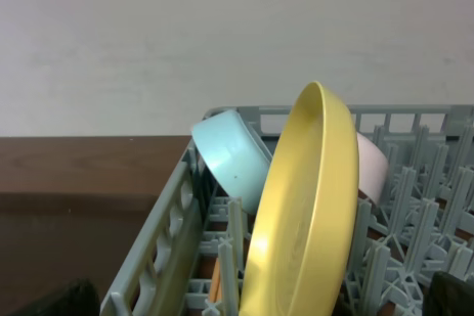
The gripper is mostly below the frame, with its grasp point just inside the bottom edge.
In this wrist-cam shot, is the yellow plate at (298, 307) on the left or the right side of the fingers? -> Right.
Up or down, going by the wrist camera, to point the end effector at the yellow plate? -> Down.
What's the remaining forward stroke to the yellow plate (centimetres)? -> About 0.9 cm.
